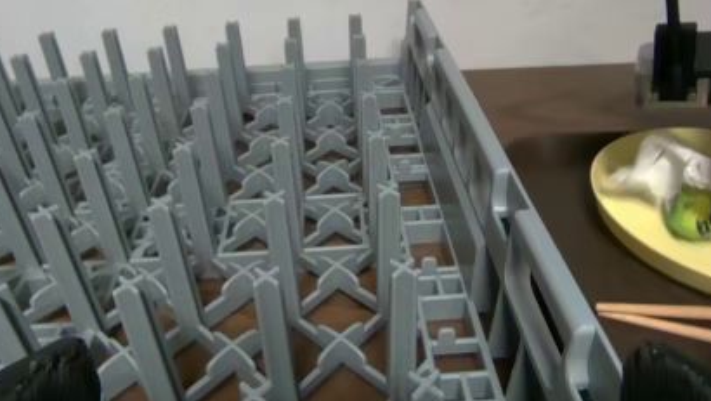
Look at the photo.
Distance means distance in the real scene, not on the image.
Operator: Give an estimate of the distance between point (382, 82) and point (647, 320). Roughly is fine. Say it as you would aloud.
Robot: thirty-four centimetres
Operator: How much is the distance from point (425, 122) to point (130, 375)? Roughly is fine. Say it as you would aloud.
Robot: twenty-seven centimetres
Operator: Does the gap between the lens and point (309, 202) exceed 20 centimetres?
Robot: yes
Operator: Is point (425, 122) more in the foreground than point (467, 18)?
Robot: yes
